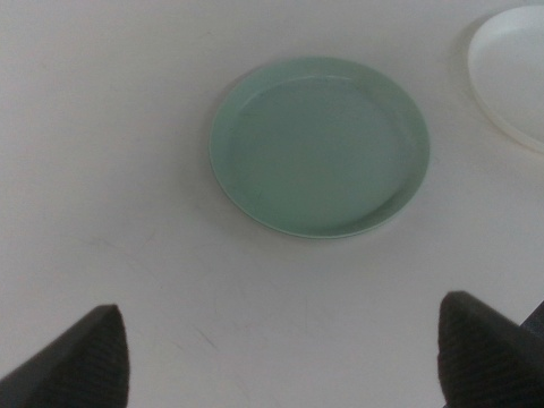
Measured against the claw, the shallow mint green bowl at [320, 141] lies right.
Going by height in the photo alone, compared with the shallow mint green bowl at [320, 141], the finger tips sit lower.
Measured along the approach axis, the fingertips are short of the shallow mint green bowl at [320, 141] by 35.3 cm.
